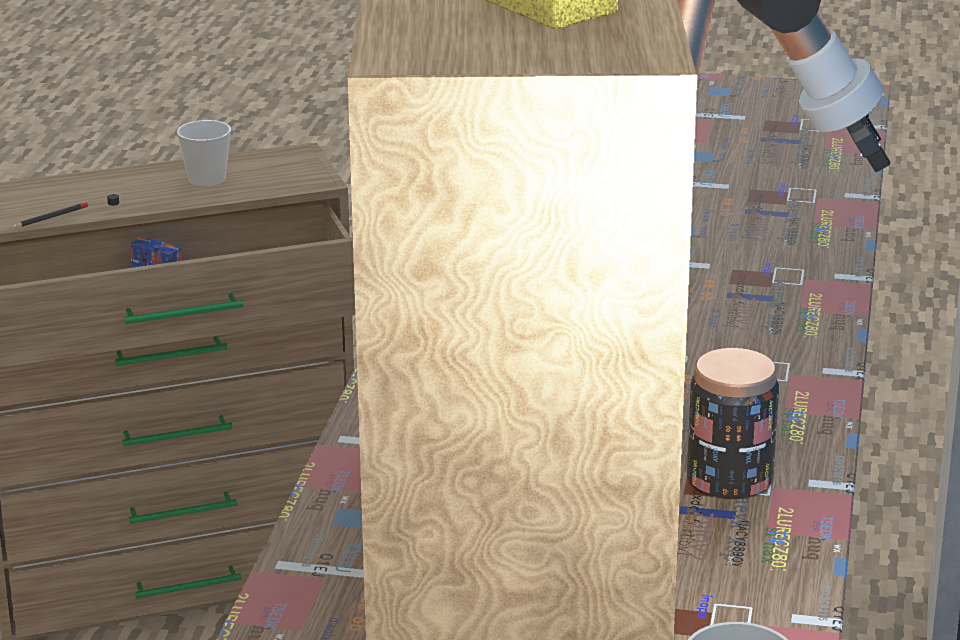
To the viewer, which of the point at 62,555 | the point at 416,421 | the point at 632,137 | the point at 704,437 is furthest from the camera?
the point at 62,555

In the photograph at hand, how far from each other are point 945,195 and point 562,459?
11.095ft

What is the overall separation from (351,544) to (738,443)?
1.244 feet

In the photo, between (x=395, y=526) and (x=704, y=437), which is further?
(x=704, y=437)

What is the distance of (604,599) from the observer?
1.843 metres

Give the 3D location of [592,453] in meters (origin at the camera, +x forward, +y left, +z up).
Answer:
(1.781, -0.088, -0.104)

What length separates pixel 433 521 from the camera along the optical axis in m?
1.808

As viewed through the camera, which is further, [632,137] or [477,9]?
[477,9]

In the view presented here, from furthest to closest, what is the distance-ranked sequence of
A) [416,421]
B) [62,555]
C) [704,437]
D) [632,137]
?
1. [62,555]
2. [704,437]
3. [416,421]
4. [632,137]

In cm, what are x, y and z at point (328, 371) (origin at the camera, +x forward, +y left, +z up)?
(345.7, 23.0, -7.8)

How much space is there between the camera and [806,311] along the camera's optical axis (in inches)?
100.72

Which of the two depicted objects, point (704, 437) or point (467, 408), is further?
point (704, 437)

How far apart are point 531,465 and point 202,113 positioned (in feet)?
12.425

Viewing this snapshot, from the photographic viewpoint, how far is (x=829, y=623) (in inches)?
79.19

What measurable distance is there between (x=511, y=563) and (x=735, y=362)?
1.457 ft

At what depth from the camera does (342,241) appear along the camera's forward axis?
10.551 ft

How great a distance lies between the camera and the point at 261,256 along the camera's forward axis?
3.184 metres

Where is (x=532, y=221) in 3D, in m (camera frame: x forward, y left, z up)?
(1.691, -0.039, 0.073)

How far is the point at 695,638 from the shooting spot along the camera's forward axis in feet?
6.009

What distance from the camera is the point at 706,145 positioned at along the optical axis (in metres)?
2.992

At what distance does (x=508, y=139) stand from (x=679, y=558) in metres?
0.591

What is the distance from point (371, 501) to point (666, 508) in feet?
0.767

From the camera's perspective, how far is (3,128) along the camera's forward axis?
17.640 ft
